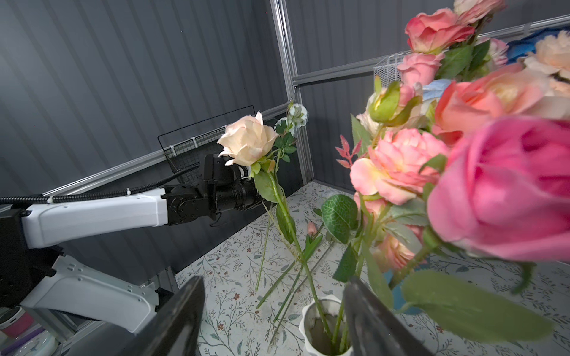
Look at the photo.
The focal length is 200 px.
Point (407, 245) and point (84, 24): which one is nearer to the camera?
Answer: Point (407, 245).
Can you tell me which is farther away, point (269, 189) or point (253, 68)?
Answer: Point (253, 68).
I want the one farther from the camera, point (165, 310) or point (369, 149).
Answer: Point (369, 149).
